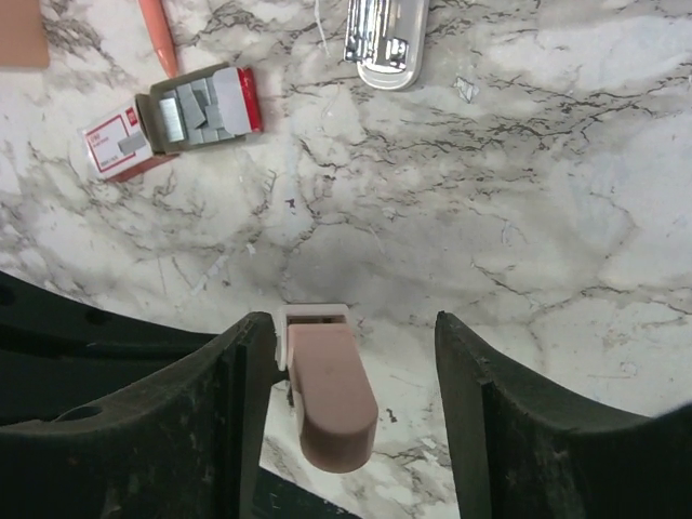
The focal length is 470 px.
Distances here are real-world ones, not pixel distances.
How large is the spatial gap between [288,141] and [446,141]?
0.090 metres

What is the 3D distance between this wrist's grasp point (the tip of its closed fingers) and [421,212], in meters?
0.097

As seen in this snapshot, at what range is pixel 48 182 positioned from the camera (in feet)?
1.304

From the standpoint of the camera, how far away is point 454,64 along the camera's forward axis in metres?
0.200

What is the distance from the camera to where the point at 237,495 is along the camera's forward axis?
0.108 metres

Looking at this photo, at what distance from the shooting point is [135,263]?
366 mm

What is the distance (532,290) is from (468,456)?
13.0 cm

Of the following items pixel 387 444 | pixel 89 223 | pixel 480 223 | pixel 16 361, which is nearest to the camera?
pixel 16 361

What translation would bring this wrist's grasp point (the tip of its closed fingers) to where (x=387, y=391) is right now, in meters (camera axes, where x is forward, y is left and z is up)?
(0.123, -0.022, -0.057)

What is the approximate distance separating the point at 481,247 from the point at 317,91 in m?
0.114

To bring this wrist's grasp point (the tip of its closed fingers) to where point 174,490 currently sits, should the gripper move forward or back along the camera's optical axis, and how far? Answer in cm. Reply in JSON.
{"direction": "back", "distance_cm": 7.3}

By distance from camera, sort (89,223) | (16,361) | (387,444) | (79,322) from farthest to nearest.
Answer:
(89,223), (387,444), (79,322), (16,361)

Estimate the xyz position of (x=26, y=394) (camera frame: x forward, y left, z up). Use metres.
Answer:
(0.160, 0.106, -0.045)

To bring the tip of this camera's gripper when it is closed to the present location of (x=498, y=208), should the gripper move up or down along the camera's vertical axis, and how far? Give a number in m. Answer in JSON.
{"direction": "up", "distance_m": 0.043}

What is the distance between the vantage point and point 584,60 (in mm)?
174

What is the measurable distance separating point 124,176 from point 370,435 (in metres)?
0.275

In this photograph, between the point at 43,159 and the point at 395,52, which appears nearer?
the point at 395,52

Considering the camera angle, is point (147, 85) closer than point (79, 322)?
No

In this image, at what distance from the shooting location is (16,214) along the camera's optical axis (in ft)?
1.448

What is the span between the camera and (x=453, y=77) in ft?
0.662

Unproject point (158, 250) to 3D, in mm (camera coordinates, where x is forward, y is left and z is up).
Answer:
(346, 135, 7)

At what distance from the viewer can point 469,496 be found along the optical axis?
99mm

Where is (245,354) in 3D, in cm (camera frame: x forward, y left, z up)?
(11.6, 2.4, -2.3)

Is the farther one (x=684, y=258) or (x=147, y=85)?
(x=147, y=85)

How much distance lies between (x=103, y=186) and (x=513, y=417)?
14.36 inches

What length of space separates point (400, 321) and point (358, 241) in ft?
0.160

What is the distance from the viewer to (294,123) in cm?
25.3
